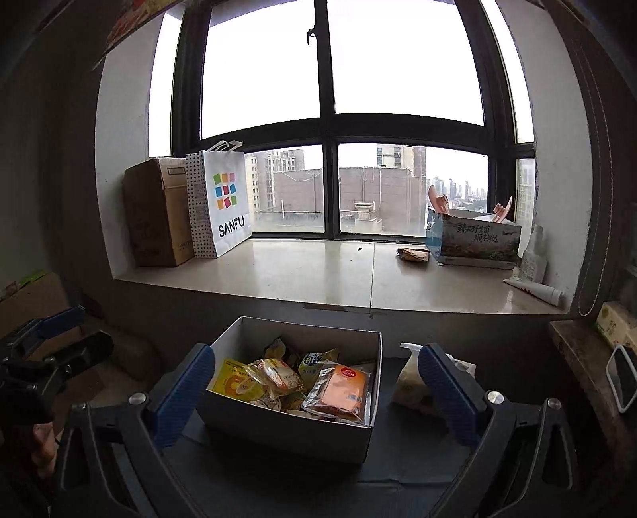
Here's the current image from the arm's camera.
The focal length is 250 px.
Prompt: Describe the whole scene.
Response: An open box full of wrapped packets sits on a dark surface between black and blue gripper jaws. Behind it is a wide windowsill with a brown cardboard box, a white paper bag, another open box and a few small items. Through the dark-framed window you can see buildings under a pale sky.

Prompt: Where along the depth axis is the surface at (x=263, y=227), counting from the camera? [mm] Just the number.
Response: 1128

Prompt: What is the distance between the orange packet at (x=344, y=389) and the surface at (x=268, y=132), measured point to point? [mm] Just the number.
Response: 1017

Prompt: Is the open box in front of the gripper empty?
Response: No, it holds packets.

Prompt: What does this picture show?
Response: It shows a box of packaged items between gripper jaws, in front of a windowsill with boxes and a paper bag on it.

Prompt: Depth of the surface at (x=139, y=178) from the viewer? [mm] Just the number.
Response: 661

